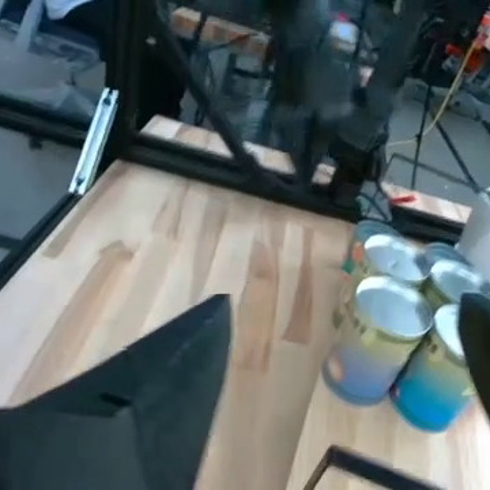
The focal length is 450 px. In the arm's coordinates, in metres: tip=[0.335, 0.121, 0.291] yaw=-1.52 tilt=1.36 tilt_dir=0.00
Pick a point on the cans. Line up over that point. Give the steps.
Cans: pixel (392, 320)
Going straight down, the gripper lands: below the picture
Gap right in the picture: about 0.090 m
Gap up in the picture: about 0.181 m
Picture right, in the arm's axes = (cos(yaw), sin(yaw)) = (cos(-1.52), sin(-1.52)) = (0.051, -0.999)
Picture up, in the arm's axes = (-sin(yaw), cos(yaw)) = (0.999, 0.051)
Move = gap right * picture right + gap up * picture up = 0.090 * (0.051, -0.999) + 0.181 * (0.999, 0.051) = (0.185, -0.081) m
New position = tip + move = (0.335, 0.121) + (0.185, -0.081) = (0.520, 0.040) m
Distance to move = sqrt(0.185^2 + (-0.081)^2) = 0.202 m
Lined up to begin with (within 0.02 m)? 0.202 >= 0.02, so no
